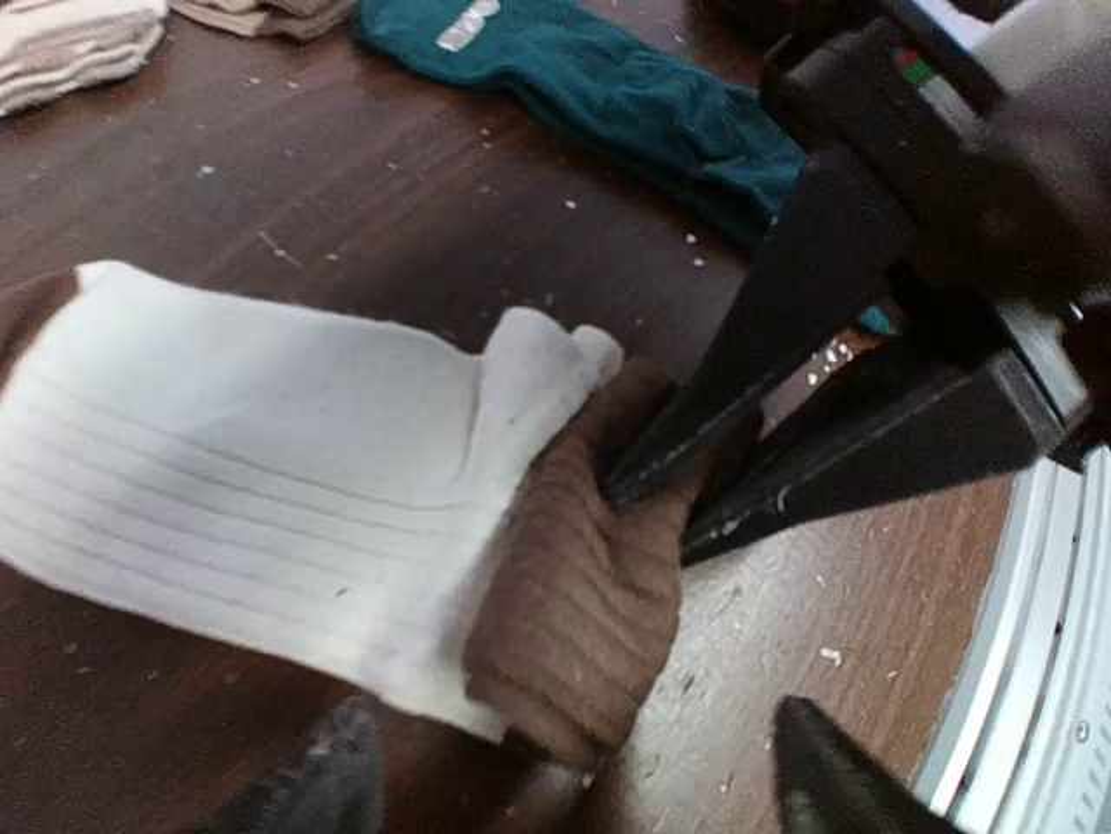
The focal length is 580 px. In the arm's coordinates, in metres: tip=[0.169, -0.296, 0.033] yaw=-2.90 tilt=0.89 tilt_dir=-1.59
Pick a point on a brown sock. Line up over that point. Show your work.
Brown sock: pixel (568, 643)
Going straight down, the gripper lands at: (576, 732)
Error right in the picture ≈ -0.002 m
Error up in the picture ≈ 0.016 m
Picture right, in the arm's axes = (cos(yaw), sin(yaw)) = (cos(-2.90), sin(-2.90)) = (-0.971, -0.239)
Picture up, in the arm's axes = (-sin(yaw), cos(yaw)) = (0.239, -0.971)
Move = error right × picture right + error up × picture up = -0.002 × (-0.971, -0.239) + 0.016 × (0.239, -0.971) = (0.006, -0.015) m
Goal = tip + move = (0.169, -0.296) + (0.006, -0.015) = (0.175, -0.311) m
Distance to move = √(0.006² + (-0.015)²) = 0.016 m
Lined up before moving (within 0.02 m)? 0.016 < 0.02, so yes
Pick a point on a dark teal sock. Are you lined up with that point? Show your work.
Dark teal sock: pixel (657, 117)
Going straight down, the gripper lands at: (576, 732)
Error right in the picture ≈ 0.031 m
Error up in the picture ≈ 0.182 m
Picture right, in the arm's axes = (cos(yaw), sin(yaw)) = (cos(-2.90), sin(-2.90)) = (-0.971, -0.239)
Picture up, in the arm's axes = (-sin(yaw), cos(yaw)) = (0.239, -0.971)
Move = error right × picture right + error up × picture up = 0.031 × (-0.971, -0.239) + 0.182 × (0.239, -0.971) = (0.013, -0.184) m
Goal = tip + move = (0.169, -0.296) + (0.013, -0.184) = (0.182, -0.480) m
Distance to move = √(0.013² + (-0.184)²) = 0.184 m
Lined up (within 0.02 m)? 0.184 ≥ 0.02, so no
